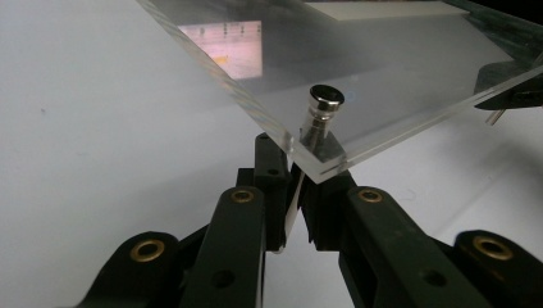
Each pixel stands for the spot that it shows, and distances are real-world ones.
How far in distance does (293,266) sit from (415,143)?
15.2 centimetres

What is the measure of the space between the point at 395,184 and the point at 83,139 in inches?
7.38

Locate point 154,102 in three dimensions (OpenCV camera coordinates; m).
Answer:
(-0.069, -0.031, 0.163)

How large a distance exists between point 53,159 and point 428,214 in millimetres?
216

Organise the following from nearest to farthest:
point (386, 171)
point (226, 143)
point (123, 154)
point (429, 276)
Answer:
1. point (429, 276)
2. point (123, 154)
3. point (226, 143)
4. point (386, 171)

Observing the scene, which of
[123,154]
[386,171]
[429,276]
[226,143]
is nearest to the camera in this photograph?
[429,276]

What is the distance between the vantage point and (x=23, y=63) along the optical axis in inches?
5.83

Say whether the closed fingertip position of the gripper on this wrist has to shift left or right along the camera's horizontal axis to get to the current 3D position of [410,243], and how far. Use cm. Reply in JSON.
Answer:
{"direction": "right", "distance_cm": 2.4}

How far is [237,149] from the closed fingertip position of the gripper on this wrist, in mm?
61

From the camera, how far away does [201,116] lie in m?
0.169

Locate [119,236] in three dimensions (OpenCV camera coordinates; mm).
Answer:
(-65, 35, 118)

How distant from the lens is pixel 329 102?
7.9 cm

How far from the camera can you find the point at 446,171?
217mm

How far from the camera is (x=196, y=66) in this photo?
19.0 cm

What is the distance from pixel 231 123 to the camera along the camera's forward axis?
17.3 centimetres

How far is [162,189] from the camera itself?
13.6 centimetres

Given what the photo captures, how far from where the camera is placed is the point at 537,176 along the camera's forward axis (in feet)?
0.849

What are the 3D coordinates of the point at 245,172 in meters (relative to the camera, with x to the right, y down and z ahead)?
(-0.009, 0.006, 0.092)

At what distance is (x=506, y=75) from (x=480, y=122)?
9.5 centimetres

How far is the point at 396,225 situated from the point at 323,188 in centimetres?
2.3

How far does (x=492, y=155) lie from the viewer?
0.253 m

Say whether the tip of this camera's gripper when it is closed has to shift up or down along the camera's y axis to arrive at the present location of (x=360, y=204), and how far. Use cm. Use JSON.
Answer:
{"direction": "down", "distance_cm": 1.8}

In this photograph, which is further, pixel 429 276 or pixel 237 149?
pixel 237 149

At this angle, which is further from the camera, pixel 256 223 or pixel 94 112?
pixel 94 112

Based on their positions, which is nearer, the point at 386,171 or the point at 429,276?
the point at 429,276

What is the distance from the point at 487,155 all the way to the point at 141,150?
0.284 meters

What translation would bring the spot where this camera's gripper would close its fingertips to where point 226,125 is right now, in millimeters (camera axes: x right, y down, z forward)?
(-33, -13, 63)
